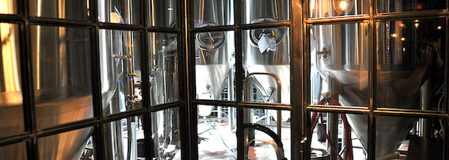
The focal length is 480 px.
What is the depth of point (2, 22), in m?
1.73
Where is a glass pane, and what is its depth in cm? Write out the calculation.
Location: (61, 74)
Opposite edges: (59, 27), (63, 122)
Size in the image = sqrt((63 - 59)^2 + (122 - 27)^2) = 95 px
Real size ≈ 38.0 cm
Depth = focal length * real size / size in the image = 480 * 38.0 / 95 = 192.0 cm
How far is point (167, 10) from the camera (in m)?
2.40
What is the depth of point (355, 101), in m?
2.16
